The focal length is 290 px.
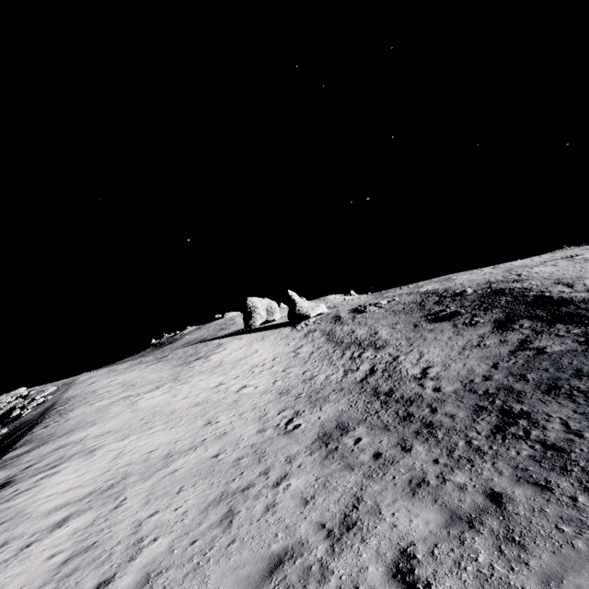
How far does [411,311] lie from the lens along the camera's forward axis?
126 ft

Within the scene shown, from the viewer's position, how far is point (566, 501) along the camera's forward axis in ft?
20.0

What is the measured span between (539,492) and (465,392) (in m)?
8.73

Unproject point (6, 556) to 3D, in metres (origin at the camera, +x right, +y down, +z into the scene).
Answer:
(-8.19, 7.45, 8.38)

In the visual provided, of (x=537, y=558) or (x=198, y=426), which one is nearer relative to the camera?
(x=537, y=558)

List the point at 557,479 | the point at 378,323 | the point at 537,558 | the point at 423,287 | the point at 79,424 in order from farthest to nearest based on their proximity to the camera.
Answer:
the point at 423,287
the point at 378,323
the point at 79,424
the point at 557,479
the point at 537,558

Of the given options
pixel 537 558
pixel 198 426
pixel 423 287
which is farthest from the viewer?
pixel 423 287

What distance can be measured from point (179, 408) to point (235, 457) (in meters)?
11.7

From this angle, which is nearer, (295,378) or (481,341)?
(481,341)

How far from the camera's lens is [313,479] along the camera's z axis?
32.0 feet

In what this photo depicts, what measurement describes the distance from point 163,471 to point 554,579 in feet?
42.8

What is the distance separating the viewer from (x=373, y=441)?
11766mm

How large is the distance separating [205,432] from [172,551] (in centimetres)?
1013

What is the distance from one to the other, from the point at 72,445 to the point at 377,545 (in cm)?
1905

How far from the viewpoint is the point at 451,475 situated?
8.12 metres

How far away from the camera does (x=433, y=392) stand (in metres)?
16.0

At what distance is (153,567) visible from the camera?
699cm

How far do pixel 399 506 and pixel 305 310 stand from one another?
42277 millimetres

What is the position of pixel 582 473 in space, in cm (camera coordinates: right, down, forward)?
(663, 413, 679)

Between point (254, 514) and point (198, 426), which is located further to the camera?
point (198, 426)

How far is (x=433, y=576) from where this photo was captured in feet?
16.8

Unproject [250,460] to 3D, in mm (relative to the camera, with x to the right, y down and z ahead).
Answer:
(-1843, 7002, 12414)

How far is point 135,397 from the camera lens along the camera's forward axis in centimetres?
2681
